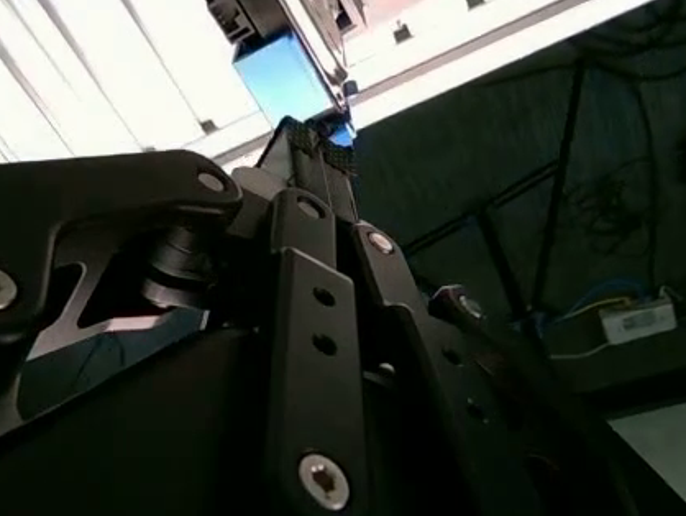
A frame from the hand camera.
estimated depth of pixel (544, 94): 4ft.
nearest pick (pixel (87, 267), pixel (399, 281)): Pixel (87, 267).
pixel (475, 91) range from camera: 4ft.
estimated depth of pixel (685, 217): 5ft.
